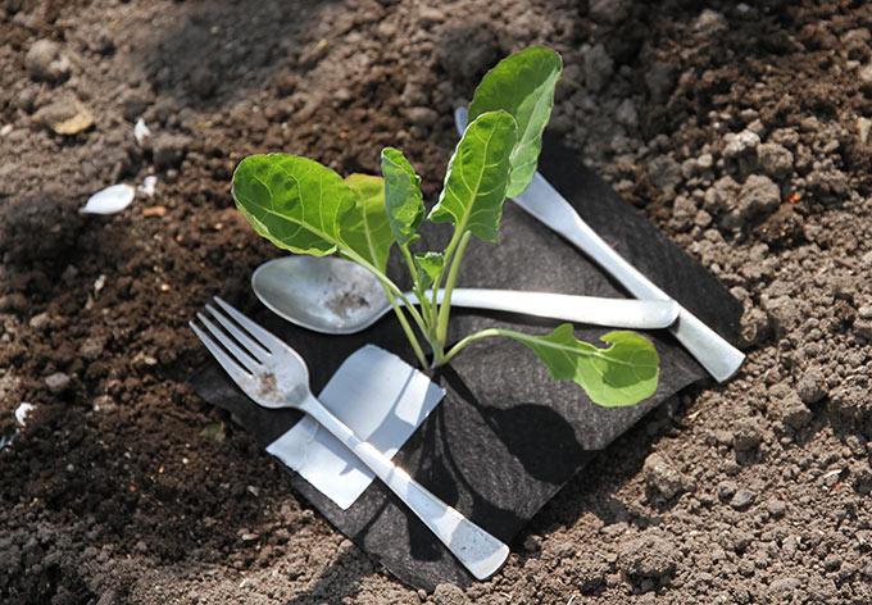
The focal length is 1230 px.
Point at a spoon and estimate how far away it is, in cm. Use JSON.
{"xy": [367, 303], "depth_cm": 59.6}
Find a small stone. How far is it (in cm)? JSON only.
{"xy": [646, 558], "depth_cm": 51.9}
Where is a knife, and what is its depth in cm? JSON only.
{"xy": [623, 272], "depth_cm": 58.2}
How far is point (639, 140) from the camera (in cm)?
62.9
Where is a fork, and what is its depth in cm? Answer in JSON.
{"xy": [294, 391], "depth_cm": 57.2}
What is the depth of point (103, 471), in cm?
56.5
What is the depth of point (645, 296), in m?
0.578
